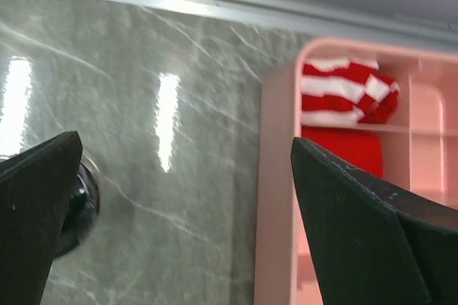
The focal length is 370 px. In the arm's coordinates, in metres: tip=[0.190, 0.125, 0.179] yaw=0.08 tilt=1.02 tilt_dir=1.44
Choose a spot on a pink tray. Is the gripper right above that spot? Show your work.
Pink tray: at (424, 159)
Where the gripper would land: (129, 140)
Offset right in the picture ~ 0.302 m
Offset up in the picture ~ -0.018 m
Picture right, in the arm's axes = (cos(yaw), sin(yaw)) = (cos(0.08), sin(0.08)) = (0.997, 0.080)
Picture up, in the arm's axes = (-sin(yaw), cos(yaw)) = (-0.080, 0.997)
Move = offset right * picture right + offset up * picture up = 0.302 * (0.997, 0.080) + (-0.018) * (-0.080, 0.997) = (0.303, 0.006) m
New position = tip + move = (0.190, 0.125) + (0.303, 0.006) = (0.493, 0.131) m
Length of the move = sqrt(0.303**2 + 0.006**2) = 0.303 m
Lined up (within 0.02 m)? 0.303 >= 0.02, so no
